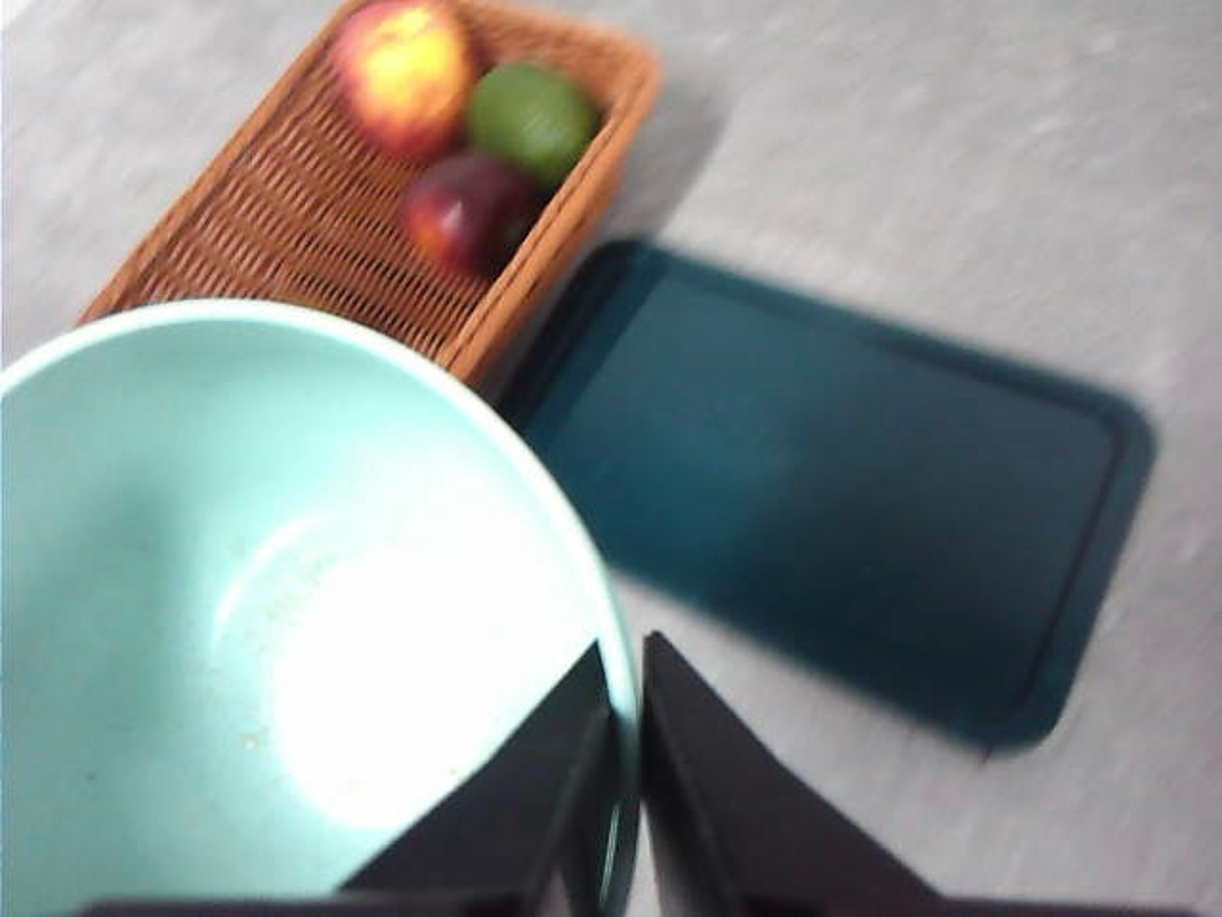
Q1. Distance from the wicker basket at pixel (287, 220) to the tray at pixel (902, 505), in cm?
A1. Looks like 34.5 cm.

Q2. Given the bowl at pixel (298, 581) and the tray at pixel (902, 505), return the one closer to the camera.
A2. The bowl, by the look of it.

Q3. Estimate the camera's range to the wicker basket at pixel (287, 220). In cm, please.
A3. The wicker basket at pixel (287, 220) sits about 46.0 cm away.

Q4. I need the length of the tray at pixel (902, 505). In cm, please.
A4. Around 26.7 cm, longest side.

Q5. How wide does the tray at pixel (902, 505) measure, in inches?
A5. Around 6.1 in across.

